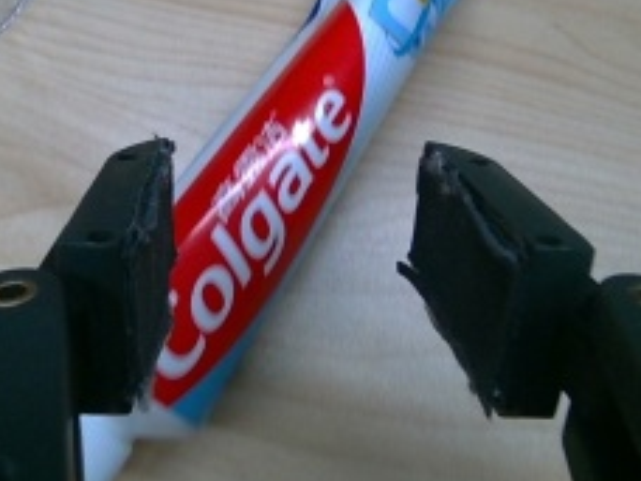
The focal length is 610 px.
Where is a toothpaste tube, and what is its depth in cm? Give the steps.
Pixel: (262, 181)
Opposite edges: (215, 138), (328, 206)
Span in the image = √((328 − 215)² + (206 − 138)²) = 132 px
True span ≈ 3.0 cm
Depth = focal length × true span ÷ span in the image = 610 × 3.0 ÷ 132 = 13.9 cm
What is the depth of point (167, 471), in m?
0.142
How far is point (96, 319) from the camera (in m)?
0.074
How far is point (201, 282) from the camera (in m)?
0.122
